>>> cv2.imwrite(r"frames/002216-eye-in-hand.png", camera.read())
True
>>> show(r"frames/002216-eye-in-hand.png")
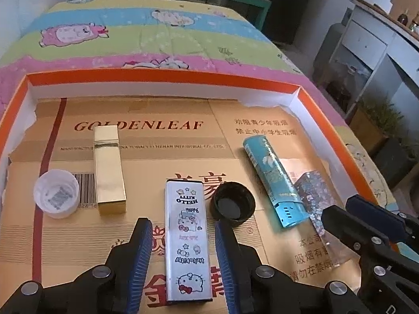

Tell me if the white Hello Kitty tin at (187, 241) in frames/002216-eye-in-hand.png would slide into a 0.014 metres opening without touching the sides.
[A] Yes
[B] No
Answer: B
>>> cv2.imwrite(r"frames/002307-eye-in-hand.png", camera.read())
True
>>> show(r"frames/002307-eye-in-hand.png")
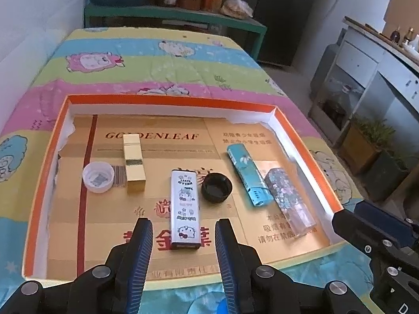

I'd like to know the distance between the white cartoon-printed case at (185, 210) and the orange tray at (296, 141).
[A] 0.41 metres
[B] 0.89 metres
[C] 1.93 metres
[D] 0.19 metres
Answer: D
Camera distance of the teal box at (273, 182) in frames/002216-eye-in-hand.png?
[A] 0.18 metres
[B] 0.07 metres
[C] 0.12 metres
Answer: A
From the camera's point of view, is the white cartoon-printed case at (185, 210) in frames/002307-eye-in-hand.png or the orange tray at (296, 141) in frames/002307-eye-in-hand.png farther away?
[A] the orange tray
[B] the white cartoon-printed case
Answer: A
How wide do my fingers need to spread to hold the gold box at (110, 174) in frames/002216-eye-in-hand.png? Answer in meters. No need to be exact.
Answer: 0.02 metres.
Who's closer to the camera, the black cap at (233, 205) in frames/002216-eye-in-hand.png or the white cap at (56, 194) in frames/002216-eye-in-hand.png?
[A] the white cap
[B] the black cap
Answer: A
